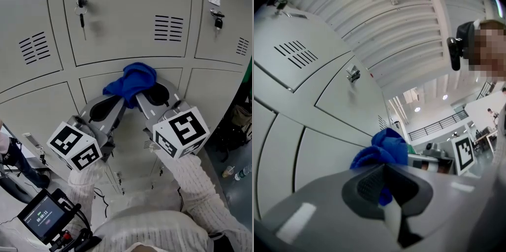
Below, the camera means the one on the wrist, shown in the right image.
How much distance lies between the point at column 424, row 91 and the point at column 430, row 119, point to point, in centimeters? The distance is about 240.3 cm.
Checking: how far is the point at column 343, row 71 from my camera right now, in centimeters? The camera is 15.7 cm from the point at column 343, row 71.
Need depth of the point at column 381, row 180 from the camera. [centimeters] The depth is 9.3 cm.
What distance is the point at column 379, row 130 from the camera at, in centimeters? The depth is 22.5 cm.
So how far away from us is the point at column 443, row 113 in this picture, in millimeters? I'd estimate 4699 mm.
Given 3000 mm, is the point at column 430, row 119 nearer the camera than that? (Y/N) N
